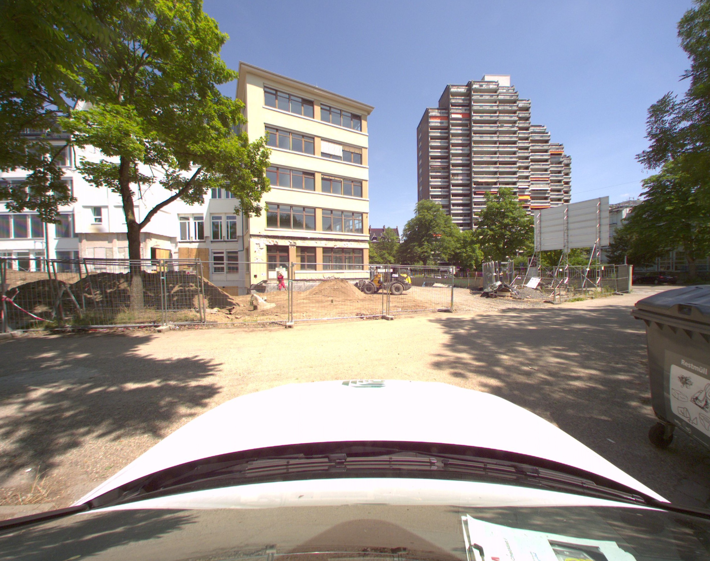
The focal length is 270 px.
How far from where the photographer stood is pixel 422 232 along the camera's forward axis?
39523mm

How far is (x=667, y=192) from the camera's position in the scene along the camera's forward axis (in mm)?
28807

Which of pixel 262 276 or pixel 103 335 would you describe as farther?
pixel 262 276

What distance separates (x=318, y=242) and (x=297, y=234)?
2.40 m

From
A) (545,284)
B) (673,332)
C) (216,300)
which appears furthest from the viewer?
(545,284)

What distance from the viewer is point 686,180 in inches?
222

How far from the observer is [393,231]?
50.8m

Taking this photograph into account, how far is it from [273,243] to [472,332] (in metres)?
23.1

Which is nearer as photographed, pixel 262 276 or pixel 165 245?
pixel 262 276

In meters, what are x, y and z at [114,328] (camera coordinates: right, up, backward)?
(-7.14, -1.43, -7.71)

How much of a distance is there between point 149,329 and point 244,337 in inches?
122

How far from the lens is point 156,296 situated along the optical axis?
1225 cm

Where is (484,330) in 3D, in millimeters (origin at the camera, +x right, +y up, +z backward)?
(3552, -1446, -7606)

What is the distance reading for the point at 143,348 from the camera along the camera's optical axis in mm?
5806

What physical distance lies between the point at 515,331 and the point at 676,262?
180 feet

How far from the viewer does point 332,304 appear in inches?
561

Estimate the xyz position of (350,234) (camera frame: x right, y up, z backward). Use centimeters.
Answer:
(-113, 507, -3049)

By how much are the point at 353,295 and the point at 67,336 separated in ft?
46.1

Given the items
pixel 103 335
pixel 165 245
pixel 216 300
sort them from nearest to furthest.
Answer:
pixel 103 335 < pixel 216 300 < pixel 165 245

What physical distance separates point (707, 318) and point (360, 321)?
7.95 m

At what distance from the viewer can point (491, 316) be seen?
10.3 metres

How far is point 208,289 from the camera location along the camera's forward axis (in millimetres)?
13810
